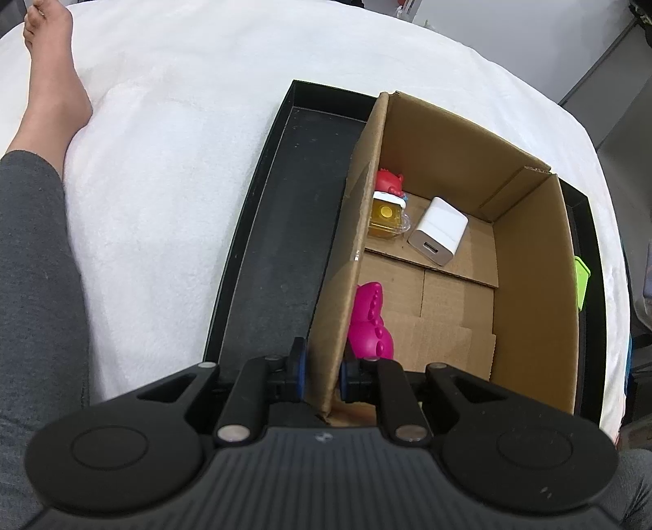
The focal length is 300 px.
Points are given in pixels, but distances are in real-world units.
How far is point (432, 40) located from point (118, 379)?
62.7 centimetres

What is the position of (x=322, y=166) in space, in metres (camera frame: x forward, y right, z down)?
(0.251, -0.001, -0.093)

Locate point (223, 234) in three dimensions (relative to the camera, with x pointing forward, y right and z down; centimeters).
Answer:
(22.4, -7.6, -3.1)

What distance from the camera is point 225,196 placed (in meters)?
0.234

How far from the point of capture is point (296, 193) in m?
0.239

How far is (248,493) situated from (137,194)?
257 mm

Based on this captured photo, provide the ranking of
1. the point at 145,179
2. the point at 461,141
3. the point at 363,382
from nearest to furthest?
the point at 363,382 → the point at 461,141 → the point at 145,179

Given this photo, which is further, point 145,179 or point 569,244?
point 145,179

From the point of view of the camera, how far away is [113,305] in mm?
195

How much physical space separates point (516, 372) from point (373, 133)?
0.192 m

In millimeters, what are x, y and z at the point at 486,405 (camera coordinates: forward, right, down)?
(65, 41, 33)

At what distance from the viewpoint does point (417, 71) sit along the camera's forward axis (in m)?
0.345

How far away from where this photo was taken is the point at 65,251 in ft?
0.616

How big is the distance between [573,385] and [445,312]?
0.116 metres

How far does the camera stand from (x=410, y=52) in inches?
14.19

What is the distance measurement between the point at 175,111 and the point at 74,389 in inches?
10.70

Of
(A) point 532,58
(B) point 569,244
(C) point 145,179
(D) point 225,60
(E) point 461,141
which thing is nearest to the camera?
(B) point 569,244

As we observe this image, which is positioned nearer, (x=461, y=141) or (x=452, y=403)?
(x=452, y=403)

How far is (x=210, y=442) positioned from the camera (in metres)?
0.057

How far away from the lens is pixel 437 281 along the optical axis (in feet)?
0.758

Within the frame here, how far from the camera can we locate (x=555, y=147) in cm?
36.0

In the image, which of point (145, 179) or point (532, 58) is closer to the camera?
point (145, 179)

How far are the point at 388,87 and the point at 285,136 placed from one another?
16.9cm
